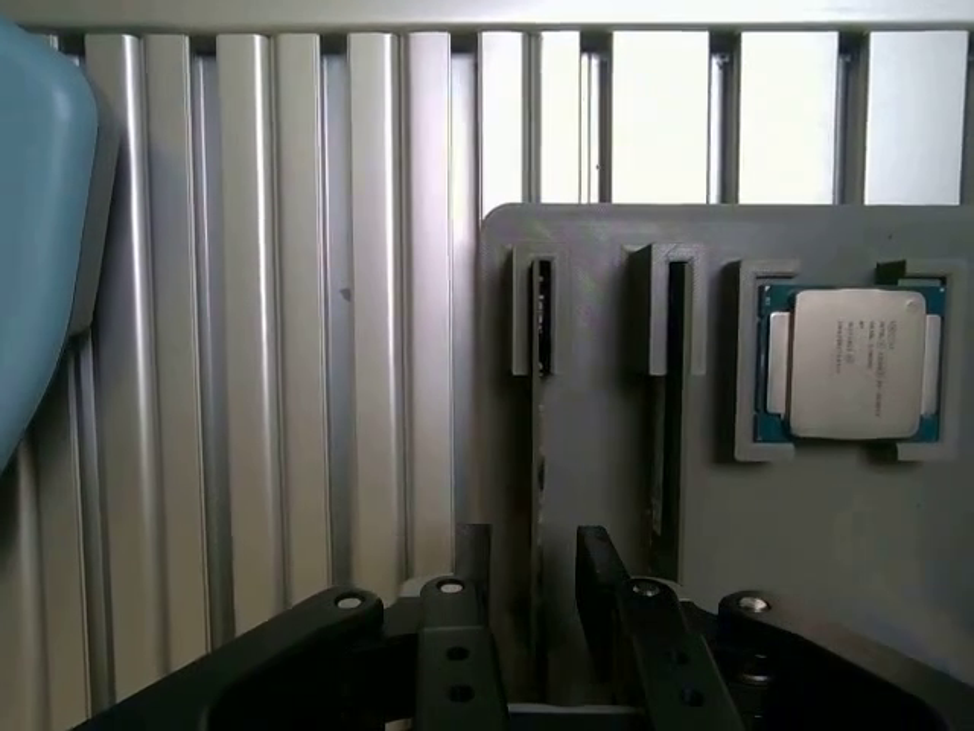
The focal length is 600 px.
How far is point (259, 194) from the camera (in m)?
0.186
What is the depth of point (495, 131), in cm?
18.5
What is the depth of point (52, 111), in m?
0.149
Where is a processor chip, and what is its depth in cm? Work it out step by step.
Pixel: (857, 338)
Edge pixels: (853, 438), (860, 290)
Apparent span = sqrt((860 - 853)^2 + (438 - 290)^2) = 148 px
Actual span ≈ 4.2 cm
Distance = focal length * actual span / apparent span = 600 * 4.2 / 148 = 17.0 cm
